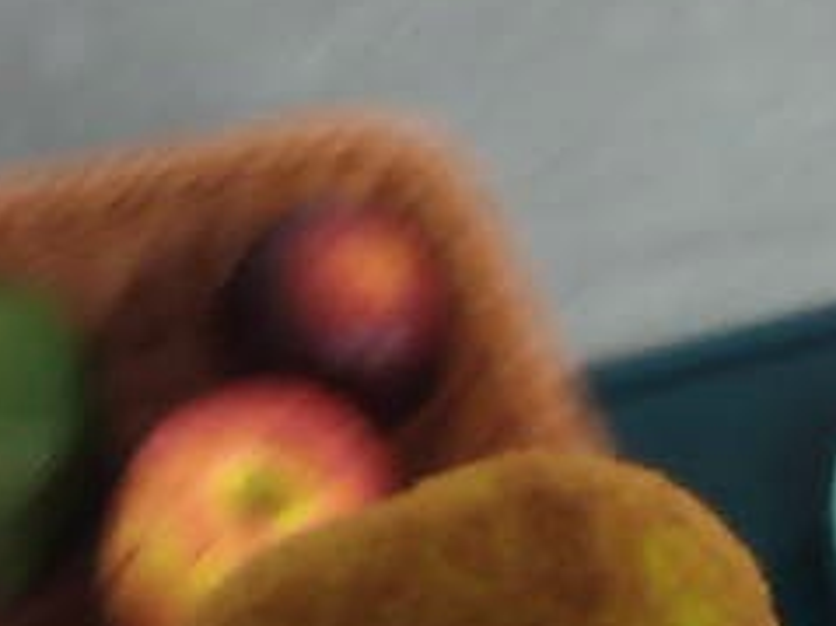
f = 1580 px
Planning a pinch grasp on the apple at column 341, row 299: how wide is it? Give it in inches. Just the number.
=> 2.2
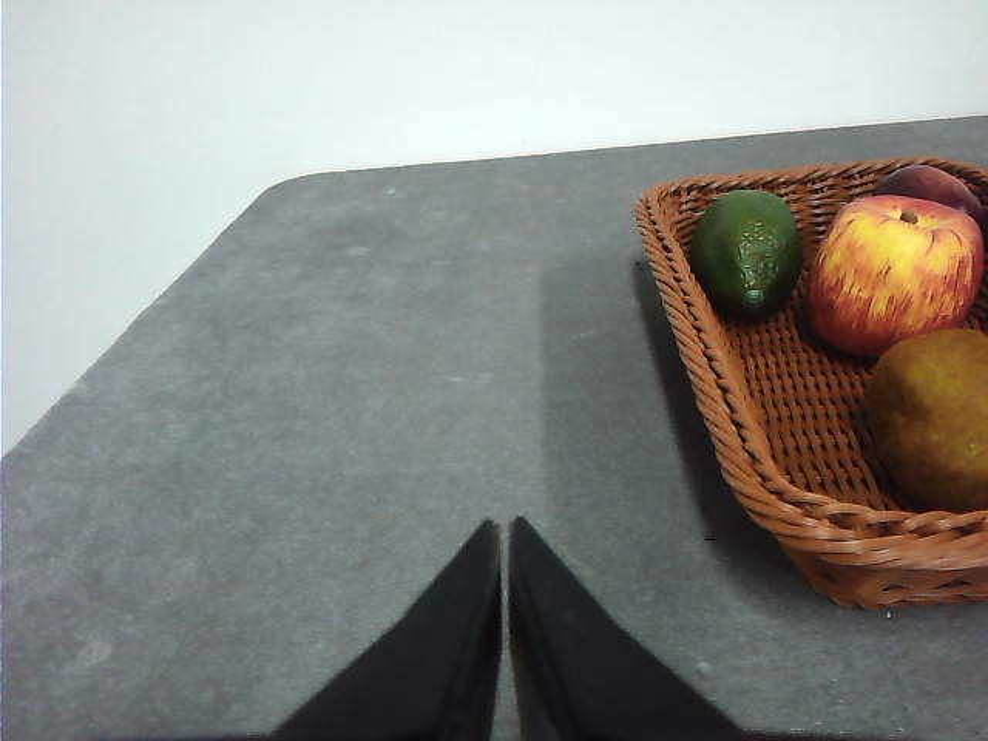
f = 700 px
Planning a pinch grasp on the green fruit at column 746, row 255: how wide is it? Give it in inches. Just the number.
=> 2.2
